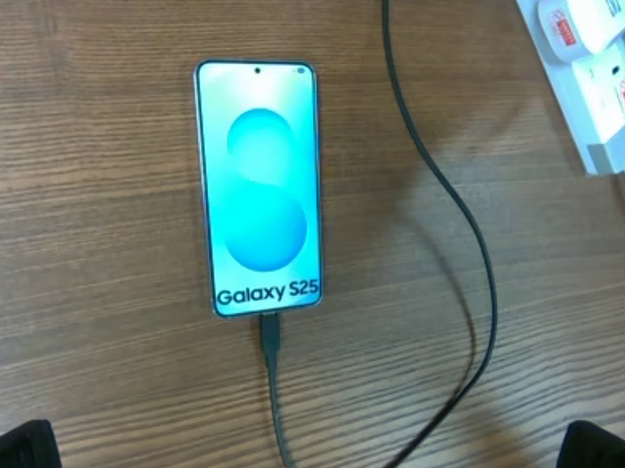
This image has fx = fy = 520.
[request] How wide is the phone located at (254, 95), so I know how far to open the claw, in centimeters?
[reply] ~6.9 cm
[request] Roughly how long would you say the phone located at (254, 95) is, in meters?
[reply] ~0.144 m
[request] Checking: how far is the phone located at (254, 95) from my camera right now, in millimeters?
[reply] ~293 mm
